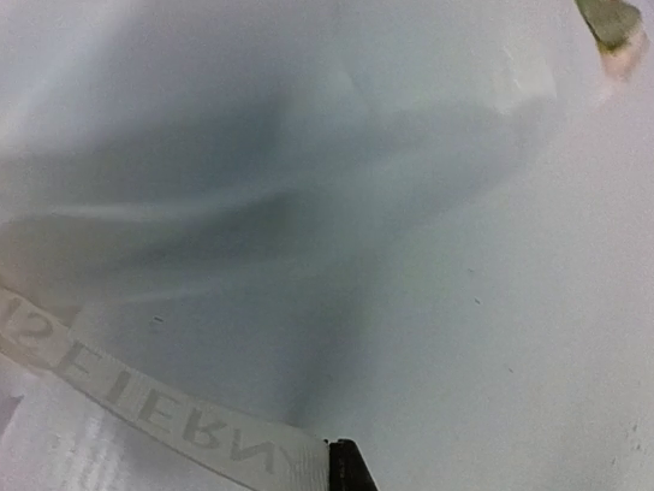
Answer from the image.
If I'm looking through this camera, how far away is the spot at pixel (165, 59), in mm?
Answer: 126 millimetres
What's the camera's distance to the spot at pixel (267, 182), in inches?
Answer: 5.4 inches
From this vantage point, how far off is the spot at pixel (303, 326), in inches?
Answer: 5.5 inches
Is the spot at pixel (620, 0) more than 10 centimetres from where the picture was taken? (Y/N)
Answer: Y
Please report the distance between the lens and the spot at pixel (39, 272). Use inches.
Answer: 4.3 inches
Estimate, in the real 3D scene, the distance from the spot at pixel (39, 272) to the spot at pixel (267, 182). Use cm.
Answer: 8.2 centimetres
